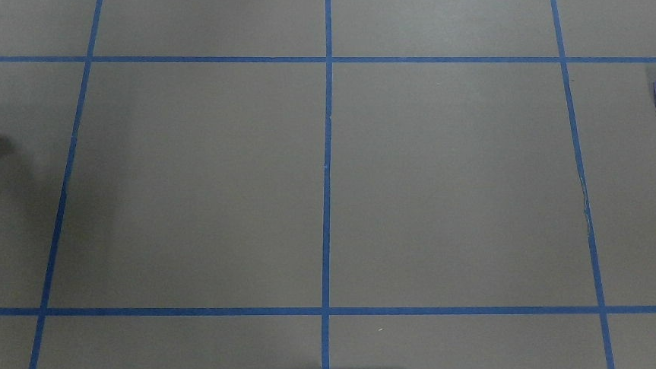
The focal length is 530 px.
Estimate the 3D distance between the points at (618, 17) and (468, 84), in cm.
30.4
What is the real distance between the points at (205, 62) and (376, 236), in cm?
40.7
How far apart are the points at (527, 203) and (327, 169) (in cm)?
31.6
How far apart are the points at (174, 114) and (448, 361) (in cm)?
56.2
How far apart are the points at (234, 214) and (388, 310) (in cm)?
27.0
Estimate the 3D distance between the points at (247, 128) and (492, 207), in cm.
40.7
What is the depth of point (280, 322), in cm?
75.4
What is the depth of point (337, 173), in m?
0.831
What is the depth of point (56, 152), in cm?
83.2
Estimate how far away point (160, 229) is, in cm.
79.5
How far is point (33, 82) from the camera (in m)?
0.883
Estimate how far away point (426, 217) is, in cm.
80.8
